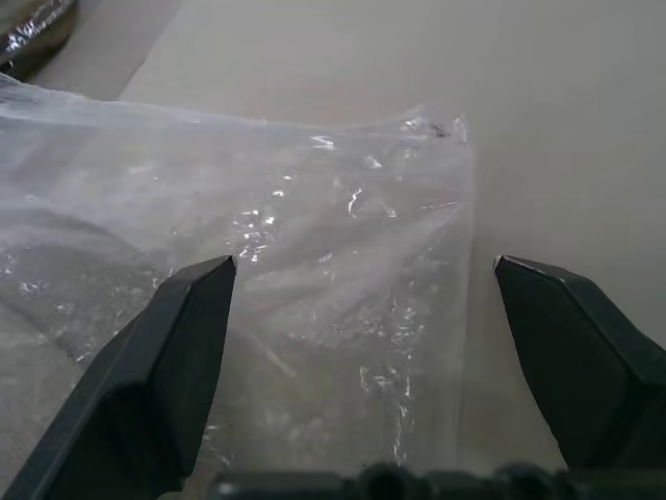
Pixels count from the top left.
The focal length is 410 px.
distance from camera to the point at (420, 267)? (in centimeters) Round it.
11

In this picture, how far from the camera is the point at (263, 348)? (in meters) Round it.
0.10

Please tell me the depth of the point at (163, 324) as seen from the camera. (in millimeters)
64

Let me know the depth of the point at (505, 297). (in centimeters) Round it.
10

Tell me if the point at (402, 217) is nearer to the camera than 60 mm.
No

